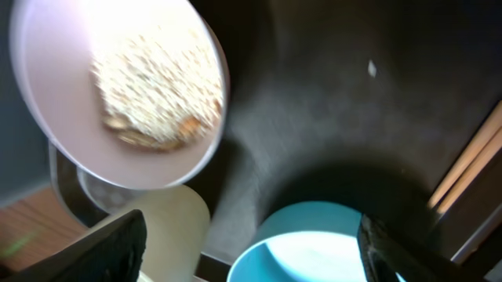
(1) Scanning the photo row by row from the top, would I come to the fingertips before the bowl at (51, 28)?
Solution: No.
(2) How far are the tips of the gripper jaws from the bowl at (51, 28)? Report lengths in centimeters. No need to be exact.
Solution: About 15 cm.
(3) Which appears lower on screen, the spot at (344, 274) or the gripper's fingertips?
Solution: The spot at (344, 274).
